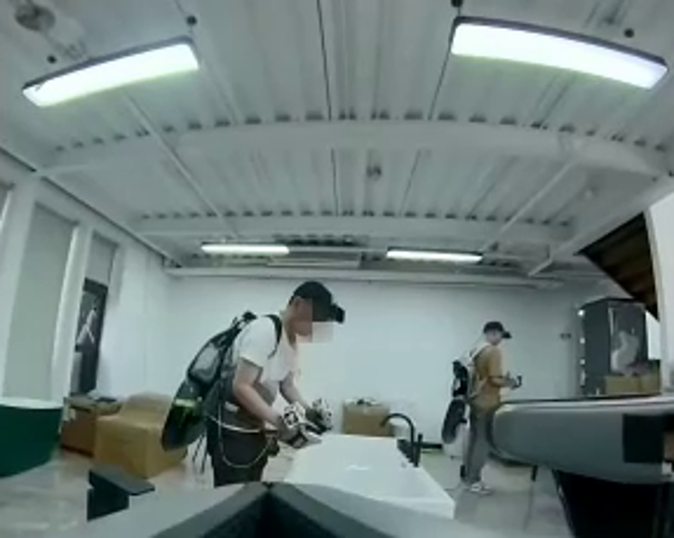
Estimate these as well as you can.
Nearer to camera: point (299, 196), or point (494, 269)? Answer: point (299, 196)
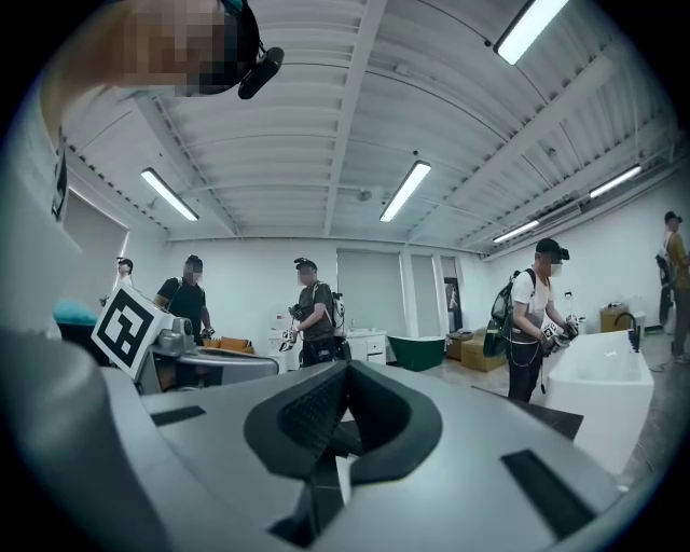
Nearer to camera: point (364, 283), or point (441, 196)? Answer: point (441, 196)
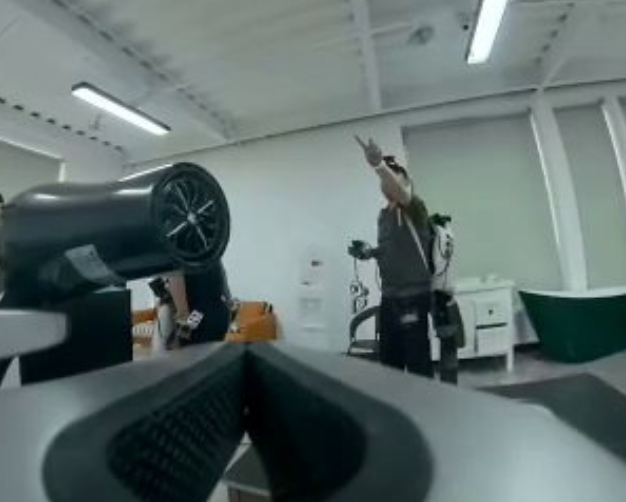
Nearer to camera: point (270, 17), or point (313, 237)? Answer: point (270, 17)
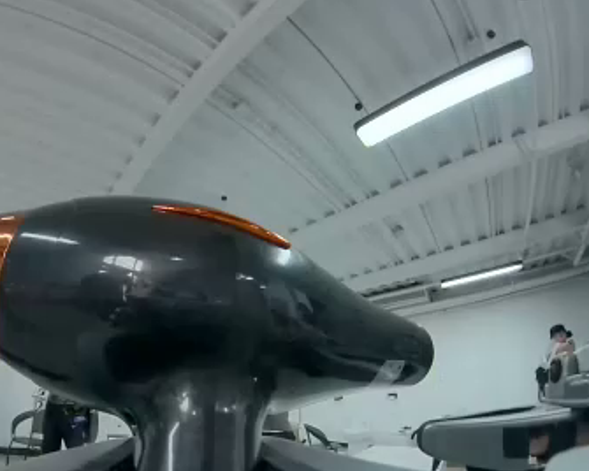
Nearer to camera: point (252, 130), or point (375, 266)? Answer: point (252, 130)
